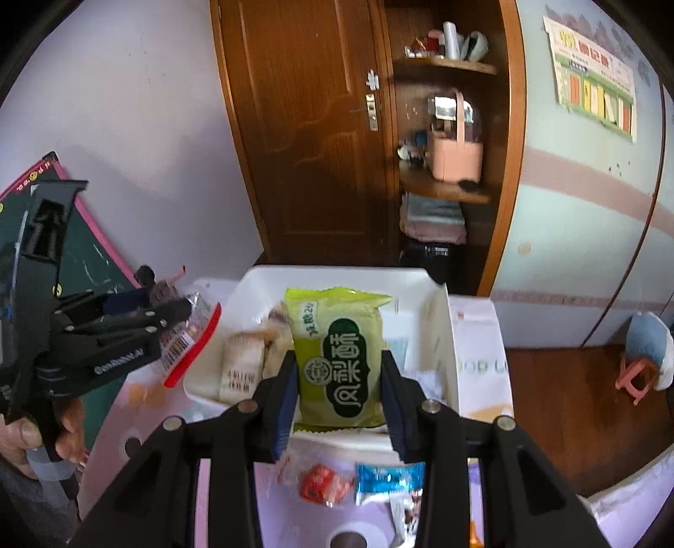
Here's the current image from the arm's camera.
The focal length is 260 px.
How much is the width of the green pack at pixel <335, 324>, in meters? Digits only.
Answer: 0.036
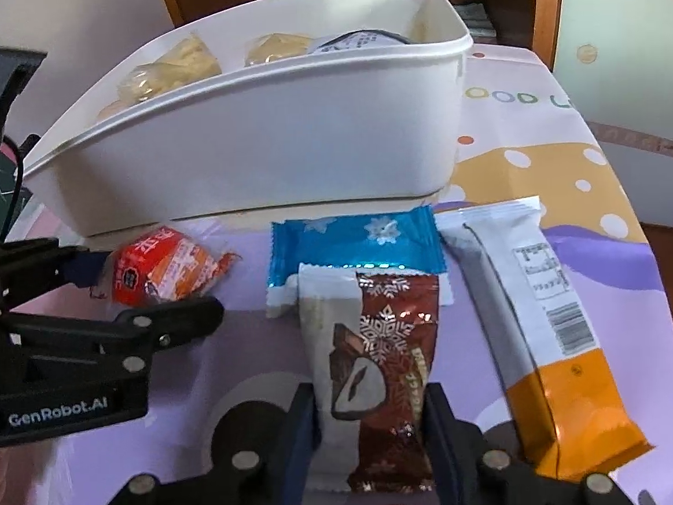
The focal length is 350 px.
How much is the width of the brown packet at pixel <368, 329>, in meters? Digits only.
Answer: 0.037
